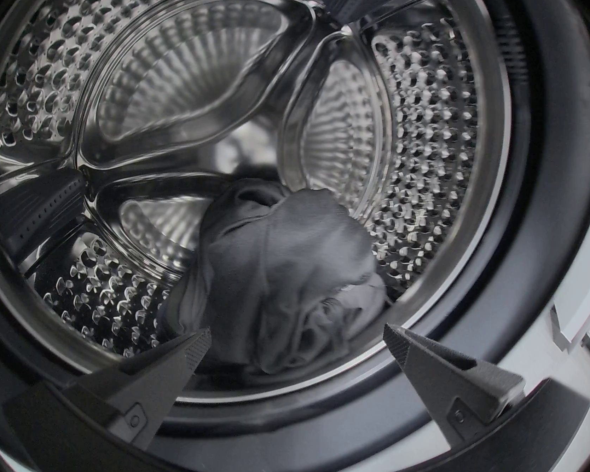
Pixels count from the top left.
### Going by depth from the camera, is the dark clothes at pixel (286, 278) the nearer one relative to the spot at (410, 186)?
yes

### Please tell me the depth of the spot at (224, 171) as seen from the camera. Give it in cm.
20.9 centimeters

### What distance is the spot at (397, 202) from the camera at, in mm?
306 millimeters

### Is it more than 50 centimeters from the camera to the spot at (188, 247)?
no

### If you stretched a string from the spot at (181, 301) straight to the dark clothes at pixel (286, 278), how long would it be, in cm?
12.9 centimeters

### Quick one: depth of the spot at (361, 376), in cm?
12.1 centimeters

